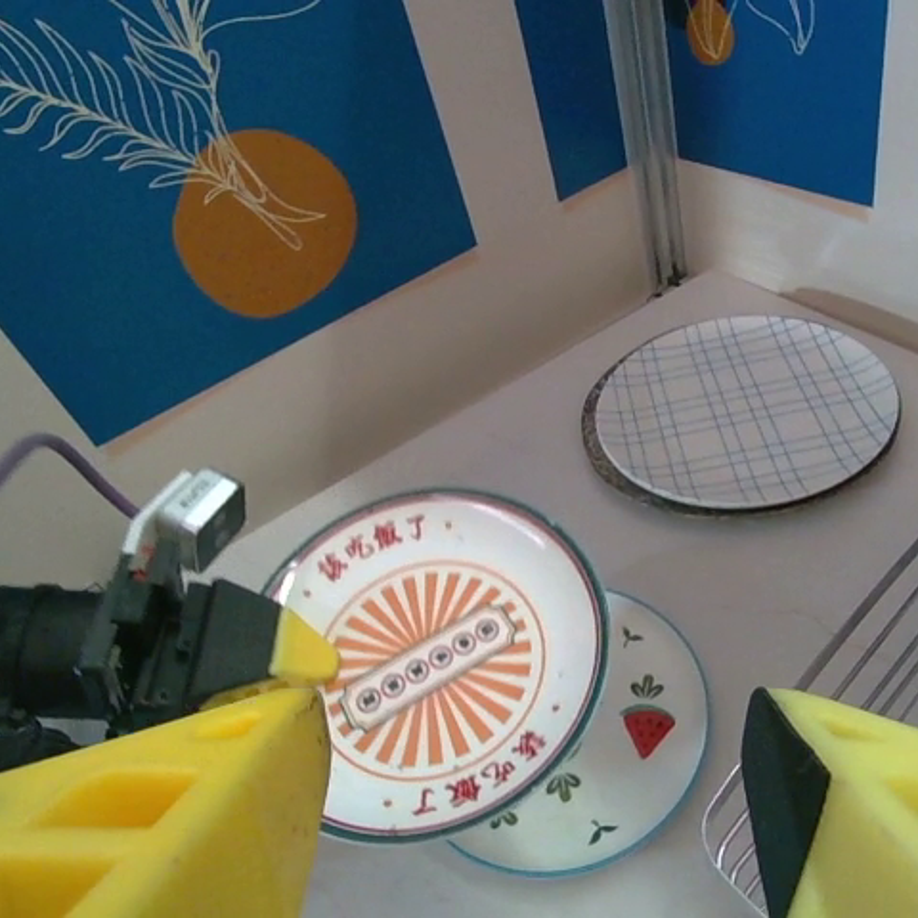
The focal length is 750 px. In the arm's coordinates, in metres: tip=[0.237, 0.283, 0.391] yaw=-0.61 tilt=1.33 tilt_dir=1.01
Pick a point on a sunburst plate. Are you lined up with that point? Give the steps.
Sunburst plate: pixel (433, 658)
Spot straight below the gripper: below the picture
Gap right in the picture ≈ -0.093 m
Gap up in the picture ≈ 0.158 m
Picture right, in the arm's axes = (cos(yaw), sin(yaw)) = (cos(-0.61), sin(-0.61)) = (0.820, -0.573)
Picture up, in the arm's axes = (-sin(yaw), cos(yaw)) = (0.573, 0.820)
Move = gap right · picture right + gap up · picture up = -0.093 · (0.820, -0.573) + 0.158 · (0.573, 0.820) = (0.014, 0.183) m
Goal = tip + move = (0.237, 0.283) + (0.014, 0.183) = (0.251, 0.466) m
Distance to move = √(0.014² + 0.183²) = 0.184 m
Lined up (within 0.02 m)? 0.184 ≥ 0.02, so no
